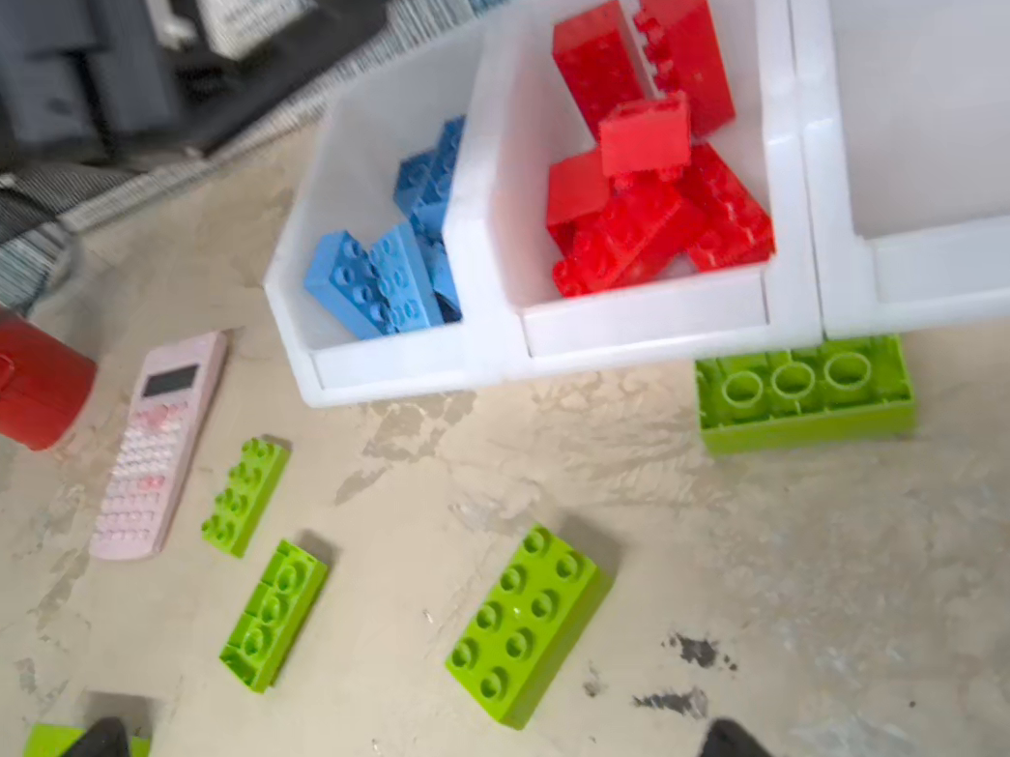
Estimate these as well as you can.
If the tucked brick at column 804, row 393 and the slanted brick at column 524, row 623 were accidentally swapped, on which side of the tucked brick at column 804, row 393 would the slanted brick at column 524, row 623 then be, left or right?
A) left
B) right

B

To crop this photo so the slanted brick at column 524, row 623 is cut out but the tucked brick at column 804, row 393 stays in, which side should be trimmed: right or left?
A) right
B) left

B

